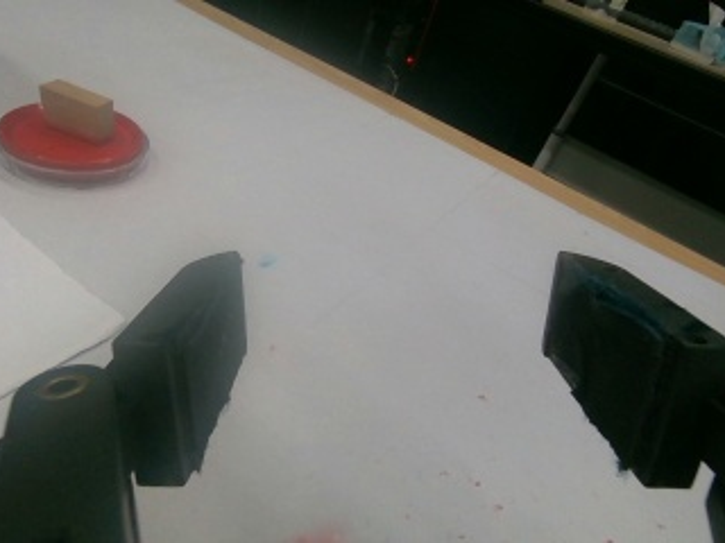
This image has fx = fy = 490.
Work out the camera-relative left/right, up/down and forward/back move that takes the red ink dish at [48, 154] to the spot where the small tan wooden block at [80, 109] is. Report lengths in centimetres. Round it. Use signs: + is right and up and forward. [1, 3, 1]
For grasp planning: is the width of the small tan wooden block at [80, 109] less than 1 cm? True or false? False
